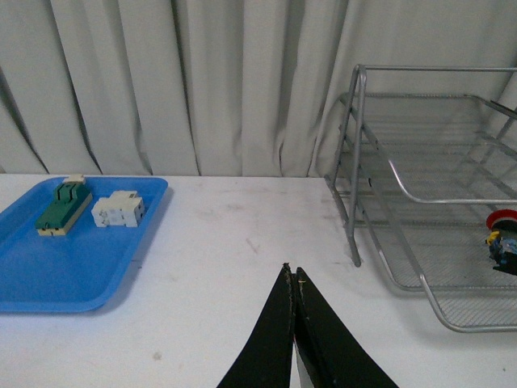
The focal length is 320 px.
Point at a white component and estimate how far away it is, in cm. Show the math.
Location: (118, 210)
Edge pixels: (93, 208), (144, 209)
Size in the image = sqrt((144 - 93)**2 + (209 - 208)**2) = 51 px
Real size ~ 8.2 cm
Distance = focal length * real size / size in the image = 320 * 8.2 / 51 = 51.5 cm
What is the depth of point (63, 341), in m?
0.378
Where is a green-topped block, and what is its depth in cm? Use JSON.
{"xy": [64, 208], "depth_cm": 54.9}
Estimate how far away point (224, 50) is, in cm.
55.0
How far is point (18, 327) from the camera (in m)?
0.394
